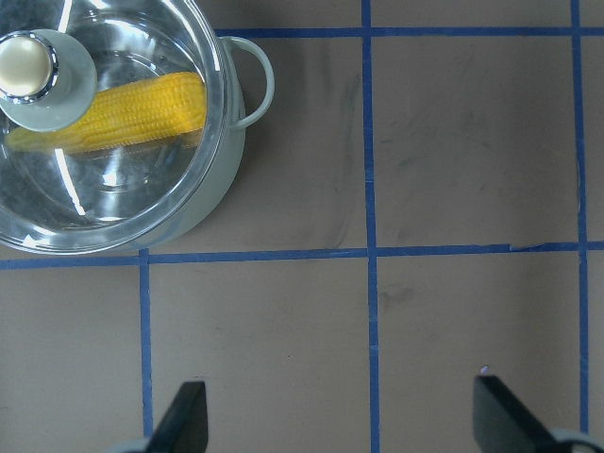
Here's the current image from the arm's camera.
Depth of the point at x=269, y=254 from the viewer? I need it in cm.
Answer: 46.6 cm.
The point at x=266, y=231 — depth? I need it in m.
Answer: 0.467 m.
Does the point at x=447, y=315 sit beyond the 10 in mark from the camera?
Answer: Yes.
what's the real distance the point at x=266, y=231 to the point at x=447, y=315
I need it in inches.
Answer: 8.6 in.
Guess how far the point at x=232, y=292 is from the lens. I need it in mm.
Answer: 466 mm.
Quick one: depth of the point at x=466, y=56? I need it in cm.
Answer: 47.5 cm.
